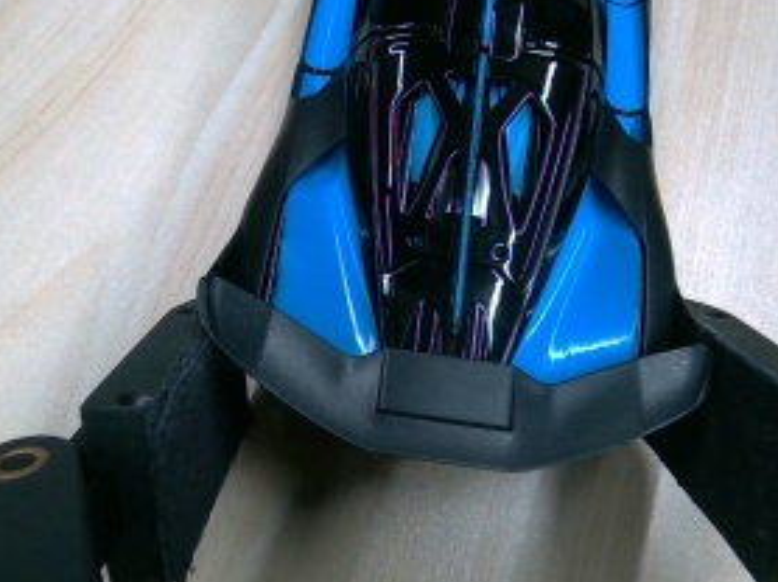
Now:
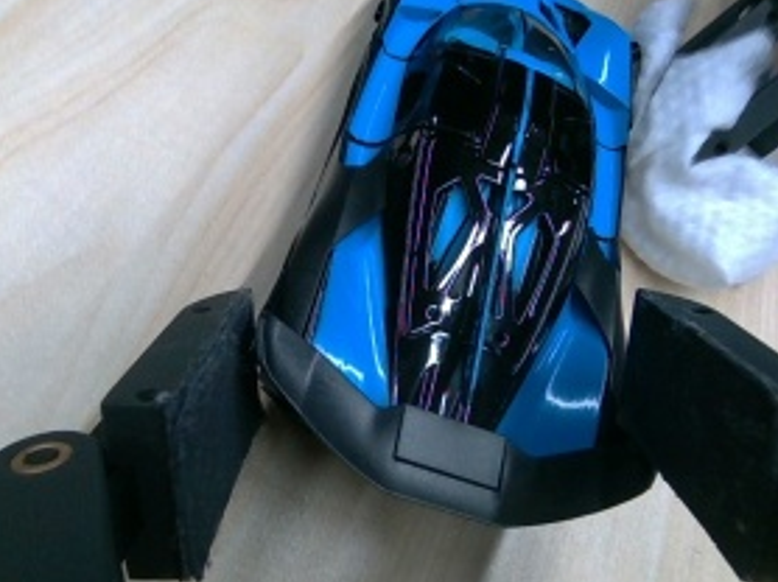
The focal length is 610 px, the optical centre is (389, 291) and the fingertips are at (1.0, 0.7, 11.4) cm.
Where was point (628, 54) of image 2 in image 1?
out of view
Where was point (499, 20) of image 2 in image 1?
out of view
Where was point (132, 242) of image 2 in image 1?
[122, 239]
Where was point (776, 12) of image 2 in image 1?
out of view
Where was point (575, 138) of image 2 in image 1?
[565, 1]
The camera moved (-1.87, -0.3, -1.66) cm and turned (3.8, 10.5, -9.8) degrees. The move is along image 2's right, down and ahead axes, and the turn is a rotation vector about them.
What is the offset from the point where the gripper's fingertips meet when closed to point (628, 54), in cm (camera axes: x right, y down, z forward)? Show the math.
In image 1: out of view, so can't triangulate
Depth by eye ~ 14.5 cm
Right of the camera = (x - centre x) * depth / focal length = (628 - 389) * 14.5 / 610 = 5.7 cm
Down from the camera = (y - centre y) * depth / focal length = (54 - 291) * 14.5 / 610 = -5.6 cm
From the fingertips = (right, down, depth) - fingertips = (5.7, -5.6, 14.5) - (1.0, 0.7, 11.4) = (4.7, -6.3, 3.1) cm
Is that point where the fingertips would close? no
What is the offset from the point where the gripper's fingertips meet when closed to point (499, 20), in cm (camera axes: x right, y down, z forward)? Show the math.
In image 1: out of view, so can't triangulate
Depth by eye ~ 11.6 cm
Right of the camera = (x - centre x) * depth / focal length = (499 - 389) * 11.6 / 610 = 2.1 cm
Down from the camera = (y - centre y) * depth / focal length = (20 - 291) * 11.6 / 610 = -5.2 cm
From the fingertips = (right, down, depth) - fingertips = (2.1, -5.2, 11.6) - (1.0, 0.7, 11.4) = (1.1, -5.9, 0.2) cm
Is that point where the fingertips would close? no
